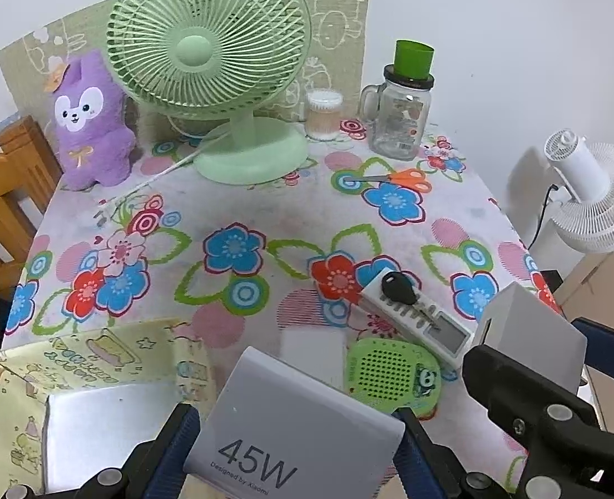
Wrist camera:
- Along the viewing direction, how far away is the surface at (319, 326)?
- 0.324 m
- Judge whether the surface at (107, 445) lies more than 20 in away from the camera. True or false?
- false
